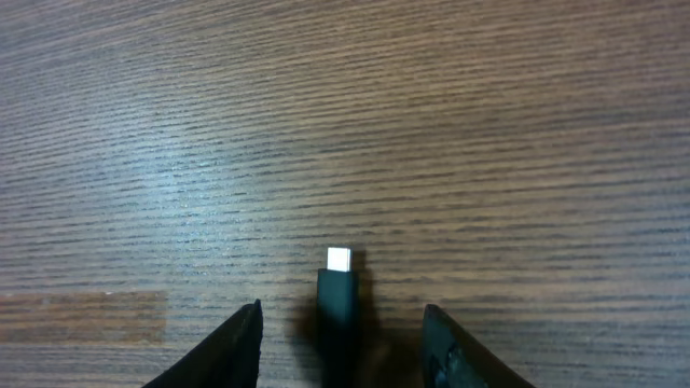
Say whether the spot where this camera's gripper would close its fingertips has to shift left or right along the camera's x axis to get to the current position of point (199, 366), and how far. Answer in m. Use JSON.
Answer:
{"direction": "left", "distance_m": 0.025}

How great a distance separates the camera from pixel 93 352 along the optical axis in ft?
0.399

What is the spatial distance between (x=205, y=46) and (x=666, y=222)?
0.152 metres

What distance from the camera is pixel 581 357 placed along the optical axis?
0.301 ft

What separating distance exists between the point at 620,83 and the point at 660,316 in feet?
0.207

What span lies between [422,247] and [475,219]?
17 mm

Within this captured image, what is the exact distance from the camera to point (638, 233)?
9.2cm

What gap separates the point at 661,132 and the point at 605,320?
0.174 feet

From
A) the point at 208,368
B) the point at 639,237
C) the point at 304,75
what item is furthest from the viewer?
the point at 304,75

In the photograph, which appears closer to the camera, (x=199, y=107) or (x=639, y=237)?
(x=639, y=237)

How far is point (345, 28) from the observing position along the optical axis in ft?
0.378

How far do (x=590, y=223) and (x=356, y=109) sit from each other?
7.4cm

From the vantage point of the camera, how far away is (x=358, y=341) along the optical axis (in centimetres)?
10.3

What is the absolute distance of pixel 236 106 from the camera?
0.396ft

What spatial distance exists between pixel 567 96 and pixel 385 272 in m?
0.073

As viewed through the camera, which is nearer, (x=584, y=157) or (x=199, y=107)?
(x=584, y=157)

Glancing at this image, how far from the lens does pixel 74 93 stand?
0.136m

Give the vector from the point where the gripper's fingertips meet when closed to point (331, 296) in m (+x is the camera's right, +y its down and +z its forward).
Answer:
(-0.003, -0.005, 0.006)

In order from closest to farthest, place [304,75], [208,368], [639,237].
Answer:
[208,368], [639,237], [304,75]

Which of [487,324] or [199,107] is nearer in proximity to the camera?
[487,324]

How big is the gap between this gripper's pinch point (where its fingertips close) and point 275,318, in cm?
2.6

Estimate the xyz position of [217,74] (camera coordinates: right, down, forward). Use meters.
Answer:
(-0.044, -0.042, 0.124)

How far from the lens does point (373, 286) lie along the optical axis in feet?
0.342

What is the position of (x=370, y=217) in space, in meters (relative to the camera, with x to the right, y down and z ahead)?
(0.009, 0.007, 0.107)

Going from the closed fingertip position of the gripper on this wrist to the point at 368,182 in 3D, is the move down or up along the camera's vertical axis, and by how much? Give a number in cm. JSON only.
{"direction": "up", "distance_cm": 3.8}

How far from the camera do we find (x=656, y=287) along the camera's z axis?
90 millimetres

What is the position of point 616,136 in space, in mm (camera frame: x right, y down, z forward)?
(76, -16, 96)
